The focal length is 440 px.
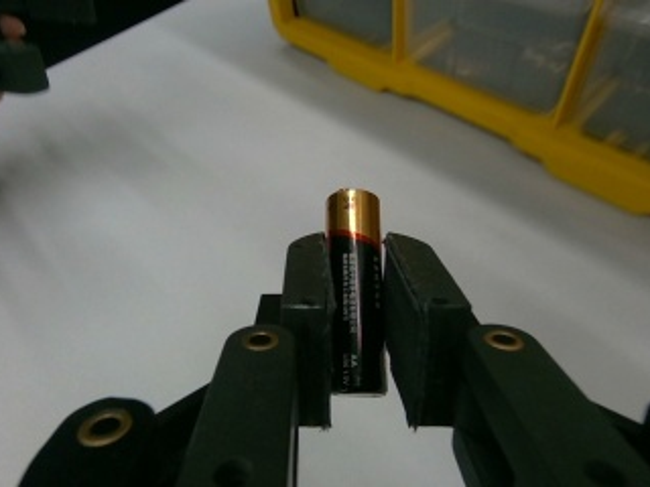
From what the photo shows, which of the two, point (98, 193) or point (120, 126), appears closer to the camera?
point (98, 193)

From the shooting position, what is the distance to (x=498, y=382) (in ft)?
0.198

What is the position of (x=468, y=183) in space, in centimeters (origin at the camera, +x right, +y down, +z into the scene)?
(8.7, -3.6, 26.9)

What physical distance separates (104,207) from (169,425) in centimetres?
27.5

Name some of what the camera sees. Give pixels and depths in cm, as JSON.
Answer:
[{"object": "black-and-copper battery", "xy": [354, 264], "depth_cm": 10.2}]

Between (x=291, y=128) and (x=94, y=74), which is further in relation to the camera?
(x=94, y=74)

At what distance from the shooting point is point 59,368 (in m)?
0.229

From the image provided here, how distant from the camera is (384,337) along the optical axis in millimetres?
97

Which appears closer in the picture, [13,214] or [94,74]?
[13,214]

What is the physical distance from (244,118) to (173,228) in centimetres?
11.2

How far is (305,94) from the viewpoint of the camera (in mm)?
350

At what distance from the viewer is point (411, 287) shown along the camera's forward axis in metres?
0.082

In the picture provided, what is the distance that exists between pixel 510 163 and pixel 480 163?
18 millimetres

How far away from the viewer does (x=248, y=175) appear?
0.300m

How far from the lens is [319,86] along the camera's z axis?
1.162ft

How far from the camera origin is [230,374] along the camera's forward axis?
62 mm

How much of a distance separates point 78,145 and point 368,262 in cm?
33.4

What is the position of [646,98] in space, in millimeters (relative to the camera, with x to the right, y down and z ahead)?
(155, -70, 214)
